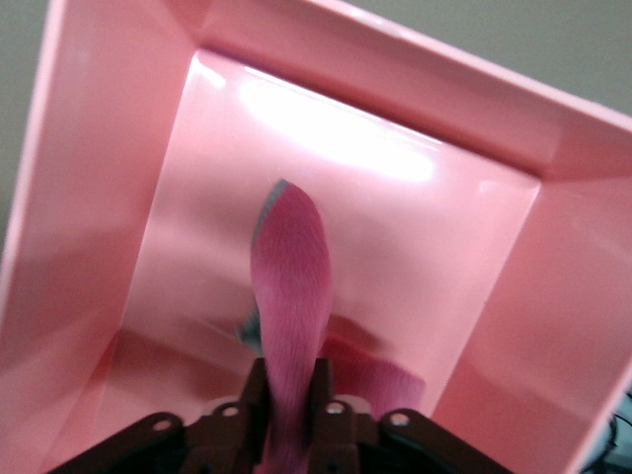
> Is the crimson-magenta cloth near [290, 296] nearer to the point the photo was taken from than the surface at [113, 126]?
Yes
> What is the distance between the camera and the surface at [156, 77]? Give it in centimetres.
~18.6 cm
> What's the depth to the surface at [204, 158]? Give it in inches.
~8.7 in
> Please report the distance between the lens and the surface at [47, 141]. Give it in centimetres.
~13.6 cm
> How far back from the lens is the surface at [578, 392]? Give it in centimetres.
~18.8 cm
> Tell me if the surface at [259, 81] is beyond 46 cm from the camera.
No
